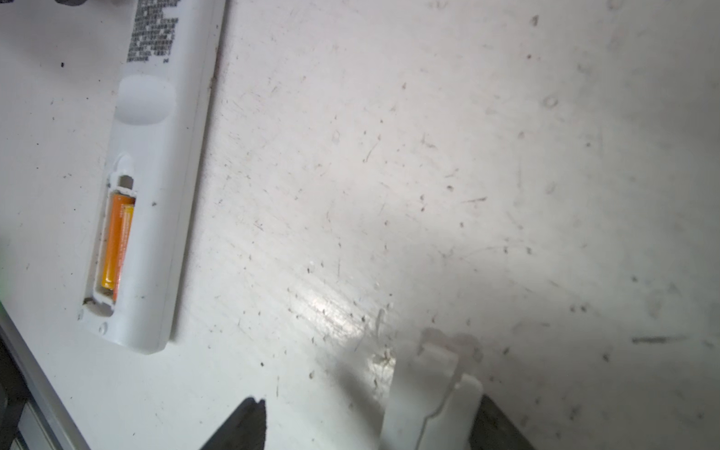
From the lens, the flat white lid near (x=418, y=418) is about 103 mm away.
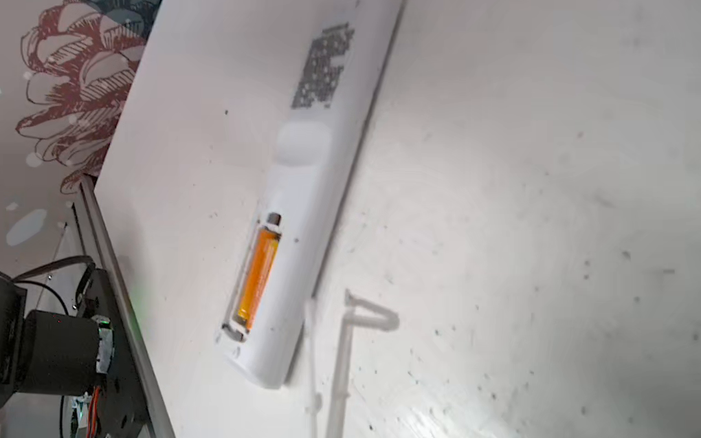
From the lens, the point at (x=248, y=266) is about 227 mm away.
